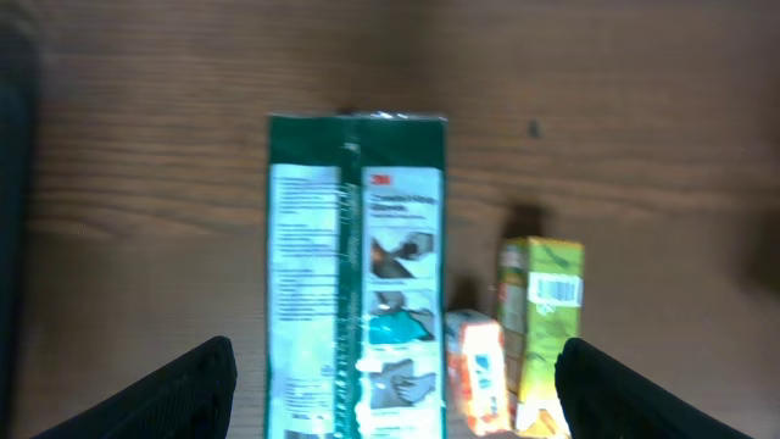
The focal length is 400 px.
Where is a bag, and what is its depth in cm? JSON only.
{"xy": [356, 172], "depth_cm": 30.6}
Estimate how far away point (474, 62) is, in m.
0.333
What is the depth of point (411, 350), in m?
0.295
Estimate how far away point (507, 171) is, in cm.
32.9
